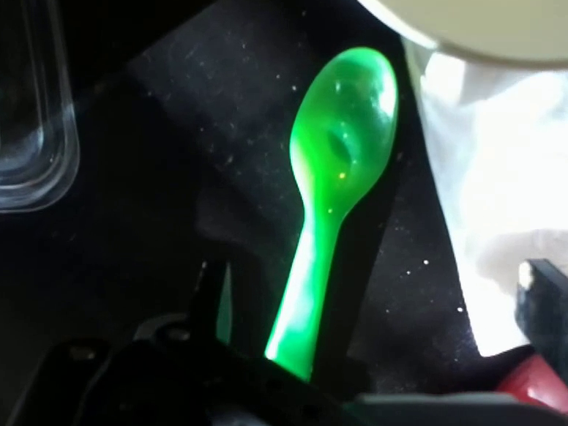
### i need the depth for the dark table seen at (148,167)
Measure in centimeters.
19.4cm

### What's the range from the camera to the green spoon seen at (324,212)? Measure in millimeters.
179mm

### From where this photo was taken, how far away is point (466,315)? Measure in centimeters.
20.8cm

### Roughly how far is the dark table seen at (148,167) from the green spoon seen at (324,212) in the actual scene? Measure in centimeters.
6.6cm

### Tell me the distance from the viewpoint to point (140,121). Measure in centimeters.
18.9cm

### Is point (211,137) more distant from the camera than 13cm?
yes

